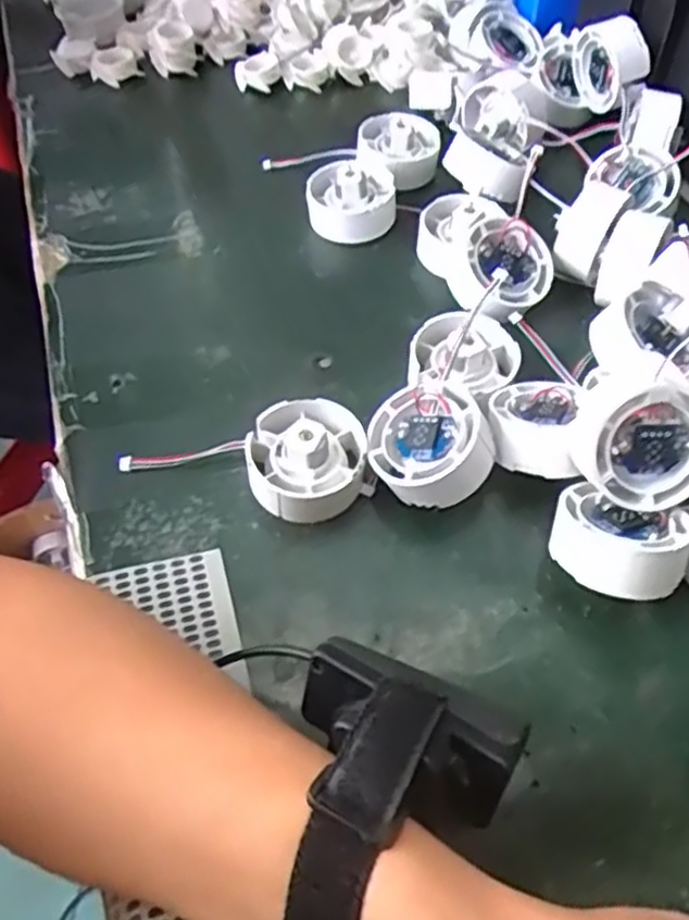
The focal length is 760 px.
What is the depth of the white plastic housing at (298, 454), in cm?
35.3
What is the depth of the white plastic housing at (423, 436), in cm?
34.9
